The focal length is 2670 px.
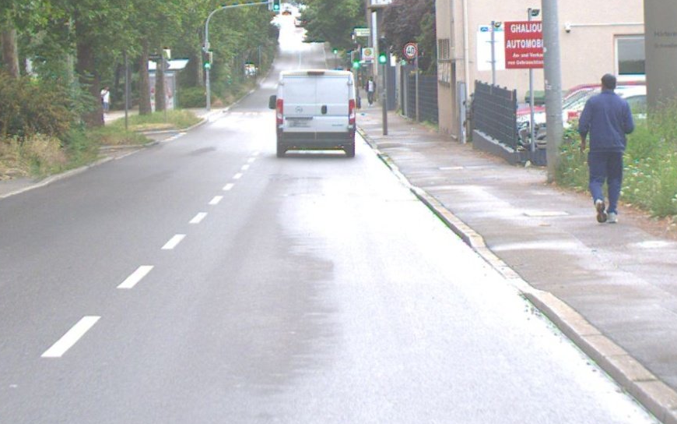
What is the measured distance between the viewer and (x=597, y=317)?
59.2 ft

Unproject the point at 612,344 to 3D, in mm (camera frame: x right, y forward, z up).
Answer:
(1660, 16180, -799)

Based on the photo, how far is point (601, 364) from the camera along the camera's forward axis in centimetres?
1549

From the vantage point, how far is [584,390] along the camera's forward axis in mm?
14585

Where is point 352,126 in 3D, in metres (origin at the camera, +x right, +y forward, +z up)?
(0.36, 67.35, 2.14)

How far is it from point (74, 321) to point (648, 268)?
710 centimetres

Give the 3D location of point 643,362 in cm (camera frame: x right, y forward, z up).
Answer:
(171, 1504, -84)

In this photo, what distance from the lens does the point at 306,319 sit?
18.7 m

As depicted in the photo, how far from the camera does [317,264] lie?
25.1 metres

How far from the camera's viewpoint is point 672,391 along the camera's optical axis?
13688 millimetres

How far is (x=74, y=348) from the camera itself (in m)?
16.4

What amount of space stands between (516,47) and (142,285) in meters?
49.2

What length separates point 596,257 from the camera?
25.1 m

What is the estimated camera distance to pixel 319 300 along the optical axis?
20335 millimetres

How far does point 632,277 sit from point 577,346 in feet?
19.3
